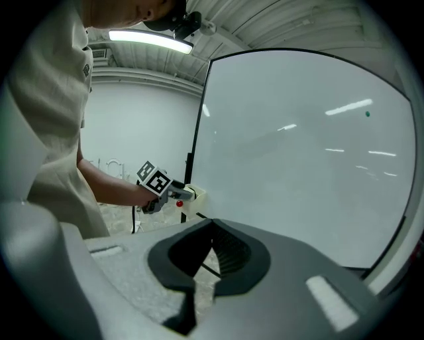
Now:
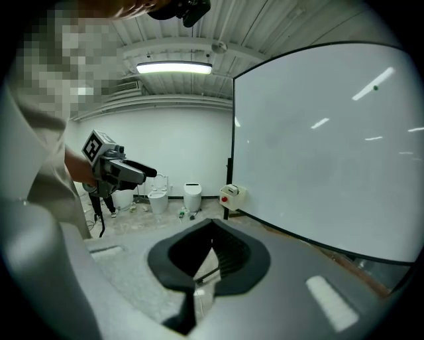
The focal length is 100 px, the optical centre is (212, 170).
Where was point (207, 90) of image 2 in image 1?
[182, 72]
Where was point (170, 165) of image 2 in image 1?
[128, 151]
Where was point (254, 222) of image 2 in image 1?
hidden
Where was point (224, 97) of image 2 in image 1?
[198, 82]
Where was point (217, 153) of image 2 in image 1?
[182, 142]
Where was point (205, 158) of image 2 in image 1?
[167, 146]
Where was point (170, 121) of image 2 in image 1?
[133, 100]
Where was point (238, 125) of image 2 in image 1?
[208, 115]
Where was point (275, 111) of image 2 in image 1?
[251, 106]
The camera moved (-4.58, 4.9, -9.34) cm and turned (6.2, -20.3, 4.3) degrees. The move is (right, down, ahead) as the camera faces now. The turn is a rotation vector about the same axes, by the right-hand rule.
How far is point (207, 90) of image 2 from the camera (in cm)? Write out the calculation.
Match in image 1: (182, 72)
Lens distortion: too large to triangulate
Depth ≈ 217.0 cm
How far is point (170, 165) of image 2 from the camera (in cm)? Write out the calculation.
Match in image 1: (128, 151)
Lens distortion: too large to triangulate
Depth ≈ 246.0 cm
